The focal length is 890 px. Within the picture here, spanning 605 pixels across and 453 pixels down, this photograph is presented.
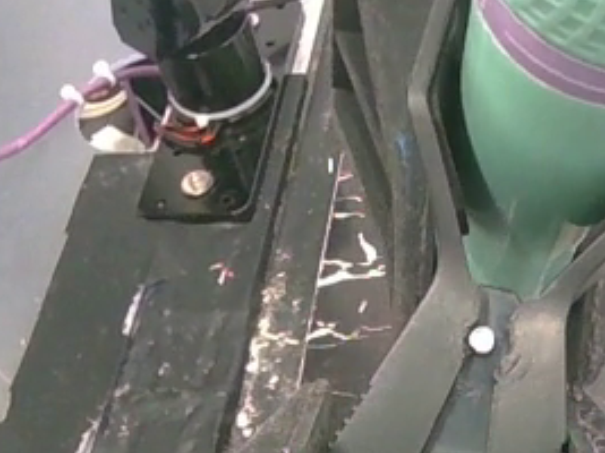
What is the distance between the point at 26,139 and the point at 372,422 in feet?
1.711

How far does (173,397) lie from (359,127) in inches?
10.95

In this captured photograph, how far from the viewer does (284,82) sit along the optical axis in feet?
1.964

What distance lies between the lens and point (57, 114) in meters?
0.620

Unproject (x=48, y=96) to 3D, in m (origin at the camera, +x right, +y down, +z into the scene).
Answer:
(-0.167, -0.086, 0.644)

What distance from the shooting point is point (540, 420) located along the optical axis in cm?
12.2

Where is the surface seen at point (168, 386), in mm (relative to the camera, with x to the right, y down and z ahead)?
(-67, 82, 469)

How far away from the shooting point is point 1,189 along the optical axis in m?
0.593

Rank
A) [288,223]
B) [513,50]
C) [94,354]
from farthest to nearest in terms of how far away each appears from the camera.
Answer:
[288,223] → [94,354] → [513,50]

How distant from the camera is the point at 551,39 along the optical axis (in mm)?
97

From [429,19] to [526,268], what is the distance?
0.048 m

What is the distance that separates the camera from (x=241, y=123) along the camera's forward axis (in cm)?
57.1

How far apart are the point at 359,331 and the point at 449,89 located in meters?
0.313

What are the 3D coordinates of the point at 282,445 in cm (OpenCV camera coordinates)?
(-0.2, 2.8, 11.3)

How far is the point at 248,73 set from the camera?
556mm

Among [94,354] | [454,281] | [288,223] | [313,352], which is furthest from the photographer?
[288,223]

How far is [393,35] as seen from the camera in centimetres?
17.0

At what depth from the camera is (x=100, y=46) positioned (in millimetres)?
668

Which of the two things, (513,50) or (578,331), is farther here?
(578,331)

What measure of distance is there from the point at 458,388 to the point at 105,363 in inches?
15.01

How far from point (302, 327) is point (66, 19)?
13.67 inches

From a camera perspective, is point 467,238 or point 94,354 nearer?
point 467,238

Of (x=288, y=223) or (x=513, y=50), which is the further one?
(x=288, y=223)
